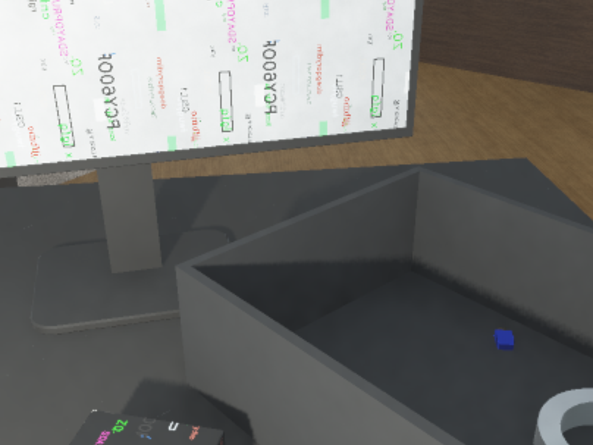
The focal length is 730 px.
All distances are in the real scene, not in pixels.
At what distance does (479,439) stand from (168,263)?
0.39m

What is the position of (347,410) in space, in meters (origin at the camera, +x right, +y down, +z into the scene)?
(0.032, 0.120, 0.467)

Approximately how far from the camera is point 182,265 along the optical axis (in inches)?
23.03

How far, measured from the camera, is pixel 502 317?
724 millimetres

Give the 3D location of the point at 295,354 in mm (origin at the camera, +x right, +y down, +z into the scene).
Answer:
(-1, 89, 492)

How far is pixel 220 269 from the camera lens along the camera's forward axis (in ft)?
2.00

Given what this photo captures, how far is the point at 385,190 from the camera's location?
72.4 centimetres

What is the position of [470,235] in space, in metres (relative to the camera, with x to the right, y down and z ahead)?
(0.170, 0.013, 0.729)

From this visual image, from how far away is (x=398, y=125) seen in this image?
78.3 centimetres

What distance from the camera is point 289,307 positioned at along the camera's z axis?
2.251ft

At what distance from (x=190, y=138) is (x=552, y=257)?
36.0 centimetres

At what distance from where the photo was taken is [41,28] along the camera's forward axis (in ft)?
2.14

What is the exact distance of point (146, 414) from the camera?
602 millimetres

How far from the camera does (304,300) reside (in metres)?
0.70
